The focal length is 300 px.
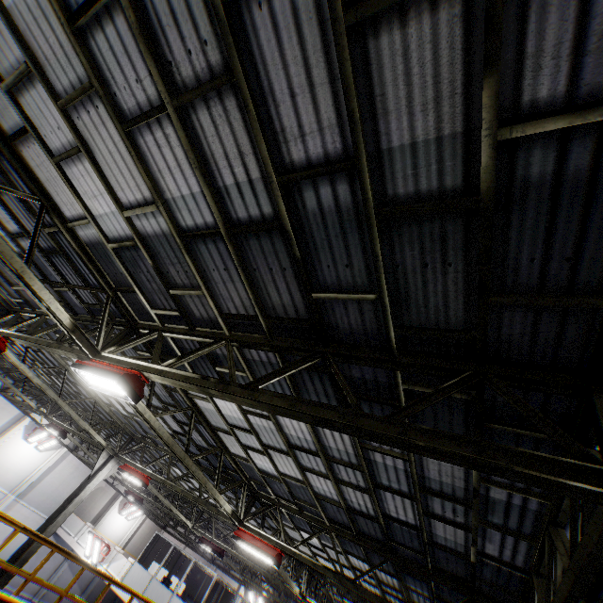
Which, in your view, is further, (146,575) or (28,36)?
(146,575)

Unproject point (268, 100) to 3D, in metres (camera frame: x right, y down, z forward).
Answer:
(-0.29, -1.82, 2.73)

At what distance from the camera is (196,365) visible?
22.2 ft

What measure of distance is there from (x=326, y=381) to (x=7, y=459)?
97.3 feet

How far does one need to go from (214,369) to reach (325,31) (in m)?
5.70

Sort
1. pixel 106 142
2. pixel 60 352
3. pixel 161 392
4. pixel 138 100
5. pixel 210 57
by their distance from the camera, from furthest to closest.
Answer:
1. pixel 161 392
2. pixel 60 352
3. pixel 106 142
4. pixel 138 100
5. pixel 210 57

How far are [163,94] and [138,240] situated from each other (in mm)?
2370

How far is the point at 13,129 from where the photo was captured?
467cm

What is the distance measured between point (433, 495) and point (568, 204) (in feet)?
17.1

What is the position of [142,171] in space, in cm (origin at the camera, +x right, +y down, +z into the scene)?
(-203, -167, 385)

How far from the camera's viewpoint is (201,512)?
18.2 metres

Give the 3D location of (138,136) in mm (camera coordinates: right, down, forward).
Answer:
(-1963, -1997, 3641)

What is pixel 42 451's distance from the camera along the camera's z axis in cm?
2384

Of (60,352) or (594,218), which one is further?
(60,352)

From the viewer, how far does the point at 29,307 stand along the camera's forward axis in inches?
391

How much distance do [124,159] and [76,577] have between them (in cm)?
896

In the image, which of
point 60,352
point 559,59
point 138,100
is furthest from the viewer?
point 60,352

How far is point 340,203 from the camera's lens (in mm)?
3004

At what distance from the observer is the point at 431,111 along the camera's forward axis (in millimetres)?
2254

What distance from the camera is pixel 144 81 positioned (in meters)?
3.17

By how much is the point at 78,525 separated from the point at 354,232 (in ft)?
107

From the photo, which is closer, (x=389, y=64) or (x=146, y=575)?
(x=389, y=64)

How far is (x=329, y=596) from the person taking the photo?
1614 cm
